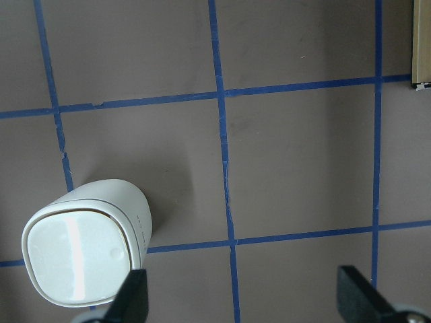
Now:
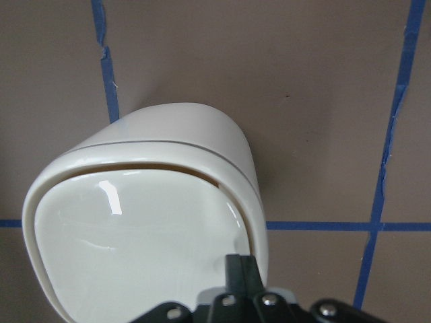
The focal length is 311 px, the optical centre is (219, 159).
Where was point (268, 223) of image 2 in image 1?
[168, 246]
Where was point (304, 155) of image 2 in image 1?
[182, 202]
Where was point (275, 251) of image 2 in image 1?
[176, 265]
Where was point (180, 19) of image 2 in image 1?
[104, 136]
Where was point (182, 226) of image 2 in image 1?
[95, 236]
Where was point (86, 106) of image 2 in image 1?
[53, 185]
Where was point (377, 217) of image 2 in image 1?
[232, 236]
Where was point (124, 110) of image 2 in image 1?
[76, 185]
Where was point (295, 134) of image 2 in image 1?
[174, 191]
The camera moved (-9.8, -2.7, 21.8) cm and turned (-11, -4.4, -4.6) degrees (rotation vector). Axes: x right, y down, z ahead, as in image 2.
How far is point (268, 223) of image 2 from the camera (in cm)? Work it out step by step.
Same point in image 1: (168, 246)
Lens distortion: small
With the camera's turn undone = (168, 246) rotated by (11, 4.4, 4.6) degrees = (189, 180)
Disparity in x = 189 - 268 = -79 px
Pixels from centre = 189 - 219 = -30 px
Depth = (focal length * move right - pixels from centre * move ahead) / disparity = (311 * (-9.8) - (-30) * 21.8) / (-79) = (-3047.8 - (-654)) / (-79) = -2393.8 / (-79) = 30.3 cm
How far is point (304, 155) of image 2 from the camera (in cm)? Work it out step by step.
Same point in image 1: (182, 202)
Lens distortion: small
With the camera's turn undone = (182, 202) rotated by (11, 4.4, 4.6) degrees = (205, 140)
Disparity in x = 205 - 304 = -99 px
Pixels from centre = 205 - 219 = -14 px
Depth = (focal length * move right - pixels from centre * move ahead) / disparity = (311 * (-9.8) - (-14) * 21.8) / (-99) = (-3047.8 - (-305.2)) / (-99) = -2742.6 / (-99) = 27.7 cm
